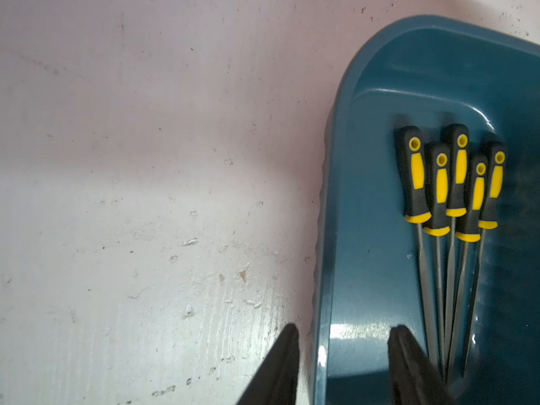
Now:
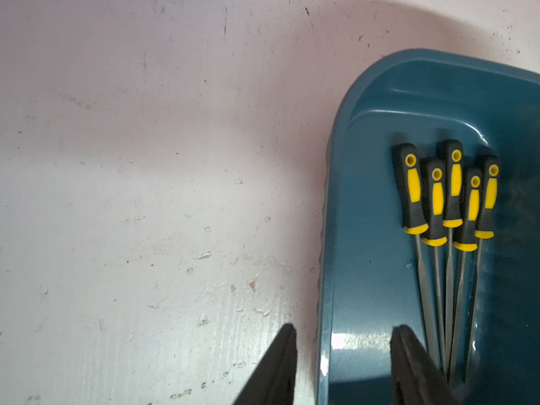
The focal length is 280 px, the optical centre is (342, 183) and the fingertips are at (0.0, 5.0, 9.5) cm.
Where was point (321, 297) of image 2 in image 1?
[319, 289]
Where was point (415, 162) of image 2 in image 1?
[419, 146]
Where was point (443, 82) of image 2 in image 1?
[452, 59]
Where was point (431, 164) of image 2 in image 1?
[435, 149]
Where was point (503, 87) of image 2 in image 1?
[516, 66]
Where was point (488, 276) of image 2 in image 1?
[491, 268]
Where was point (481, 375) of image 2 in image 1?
[481, 369]
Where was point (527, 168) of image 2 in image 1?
[534, 155]
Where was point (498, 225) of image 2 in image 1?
[502, 215]
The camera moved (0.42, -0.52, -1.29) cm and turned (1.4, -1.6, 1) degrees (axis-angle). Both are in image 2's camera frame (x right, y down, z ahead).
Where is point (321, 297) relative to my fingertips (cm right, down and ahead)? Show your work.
Match in image 1: (319, 289)
Lens distortion: small
Without the rotation = (319, 289) rotated by (-1.4, 1.6, -1) degrees = (329, 297)
Shift in x = 329 − 321 = 8 px, too small to triangulate
Estimated depth ≈ 13.0 cm
Right of the camera ≈ -1.0 cm
Down from the camera ≈ 5.0 cm
From the fingertips = (right, down, depth) − fingertips = (-1.0, 5.0, 13.0) − (0.0, 5.0, 9.5) = (-1.0, 0.0, 3.5) cm
Would closing now pinch that exact spot? no
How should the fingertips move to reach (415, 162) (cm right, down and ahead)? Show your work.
Match in image 1: (419, 146)
Lens distortion: small
Without the rotation = (419, 146) rotated by (-1.4, 1.6, -1) degrees = (427, 151)
Shift in x = 427 − 415 = 12 px
Pixels from centre = 427 − 342 = 85 px
Depth = (focal length × move right − pixels from centre × move ahead) / shift = (280 × 0.42 − 85 × (-1.29)) / 12 = (117.6 − (-109.65)) / 12 = 227.25 / 12 = 18.9 cm
Right of the camera = (x − centre x) × depth / focal length = (415 − 342) × 18.9 / 280 = 4.9 cm
Down from the camera = (y − centre y) × depth / focal length = (162 − 183) × 18.9 / 280 = -1.4 cm
From the fingertips = (right, down, depth) − fingertips = (4.9, -1.4, 18.9) − (0.0, 5.0, 9.5) = (4.9, -6.4, 9.4) cm
Would closing now pinch that exact spot? no
